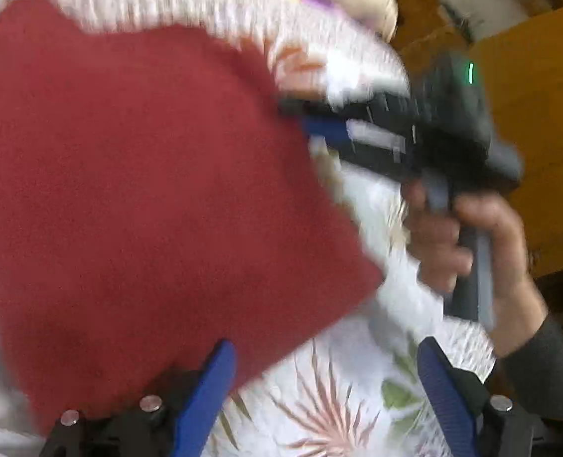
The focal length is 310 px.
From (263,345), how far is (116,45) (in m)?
0.246

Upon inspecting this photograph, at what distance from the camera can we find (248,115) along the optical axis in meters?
0.227

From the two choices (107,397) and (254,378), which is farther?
(254,378)

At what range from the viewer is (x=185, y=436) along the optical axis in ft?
0.216

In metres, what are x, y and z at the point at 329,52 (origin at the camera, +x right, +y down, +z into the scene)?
(0.061, -0.272, 0.407)

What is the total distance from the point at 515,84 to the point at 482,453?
166.4cm

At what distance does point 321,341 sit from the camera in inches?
8.26

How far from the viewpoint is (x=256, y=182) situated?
0.691ft

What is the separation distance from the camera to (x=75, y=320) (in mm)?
115

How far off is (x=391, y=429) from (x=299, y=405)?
11.0 centimetres

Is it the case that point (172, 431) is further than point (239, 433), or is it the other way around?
point (239, 433)

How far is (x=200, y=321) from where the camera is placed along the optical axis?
0.513 ft

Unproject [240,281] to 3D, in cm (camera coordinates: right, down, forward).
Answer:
(-2.4, 3.1, 17.7)

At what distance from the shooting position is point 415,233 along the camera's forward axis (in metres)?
0.213

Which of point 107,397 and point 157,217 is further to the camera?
point 157,217

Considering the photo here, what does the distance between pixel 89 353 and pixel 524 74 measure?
1740mm

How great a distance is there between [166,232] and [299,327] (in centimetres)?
10.5

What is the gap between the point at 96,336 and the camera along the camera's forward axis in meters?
0.119

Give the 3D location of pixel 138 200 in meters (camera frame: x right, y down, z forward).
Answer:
(-0.078, -0.017, 0.155)

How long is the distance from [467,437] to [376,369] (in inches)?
7.35

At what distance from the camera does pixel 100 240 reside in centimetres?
13.5

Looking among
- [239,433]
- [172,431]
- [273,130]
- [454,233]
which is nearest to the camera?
[172,431]

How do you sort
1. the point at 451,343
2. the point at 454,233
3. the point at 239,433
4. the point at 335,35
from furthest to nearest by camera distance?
the point at 335,35, the point at 451,343, the point at 454,233, the point at 239,433
